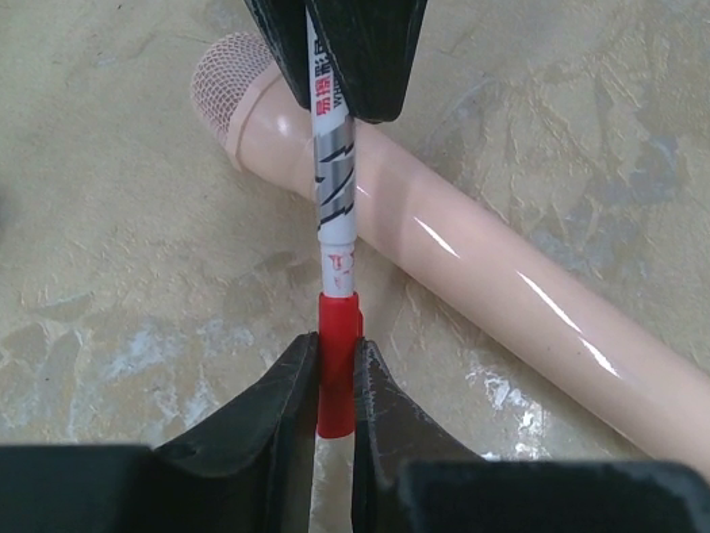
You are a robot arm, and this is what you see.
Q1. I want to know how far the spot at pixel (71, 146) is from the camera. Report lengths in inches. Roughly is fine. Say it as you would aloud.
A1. nine inches

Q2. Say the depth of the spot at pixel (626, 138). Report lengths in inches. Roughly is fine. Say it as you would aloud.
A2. nine inches

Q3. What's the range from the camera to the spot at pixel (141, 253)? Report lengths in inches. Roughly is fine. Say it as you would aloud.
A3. eight inches

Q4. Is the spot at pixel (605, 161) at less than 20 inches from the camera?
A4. yes

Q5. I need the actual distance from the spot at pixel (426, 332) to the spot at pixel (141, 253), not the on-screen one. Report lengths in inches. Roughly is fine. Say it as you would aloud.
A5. five inches

